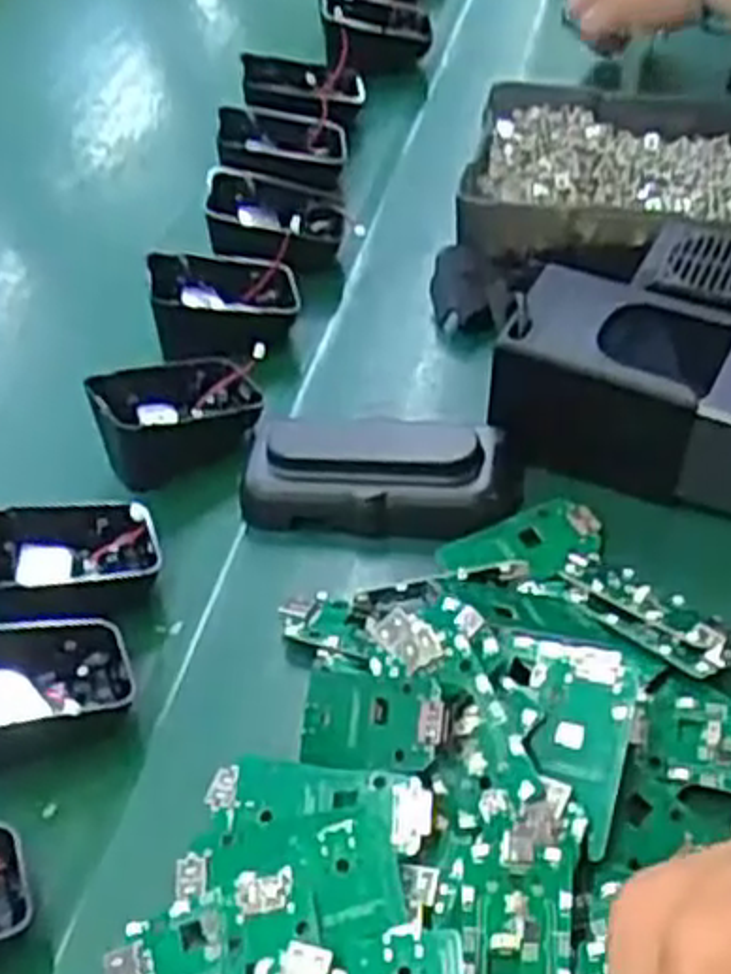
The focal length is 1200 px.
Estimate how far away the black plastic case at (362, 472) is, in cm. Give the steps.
Edge pixels: (243, 470), (519, 484)
Actual size ≈ 11.0 cm
Apparent size = √((519 − 243)² + (484 − 470)²) = 276 px
Depth = focal length × actual size / apparent size = 1200 × 11.0 / 276 = 47.8 cm
